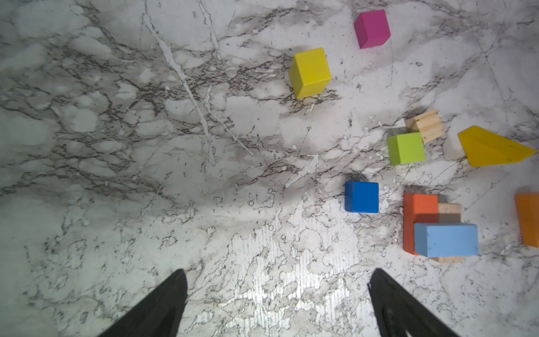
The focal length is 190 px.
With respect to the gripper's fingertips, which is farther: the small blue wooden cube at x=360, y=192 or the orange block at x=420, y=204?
The orange block

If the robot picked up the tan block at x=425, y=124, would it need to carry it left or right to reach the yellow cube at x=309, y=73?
Left

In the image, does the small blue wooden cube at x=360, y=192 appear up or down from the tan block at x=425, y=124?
Down

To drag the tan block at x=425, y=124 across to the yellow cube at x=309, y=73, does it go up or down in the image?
Up

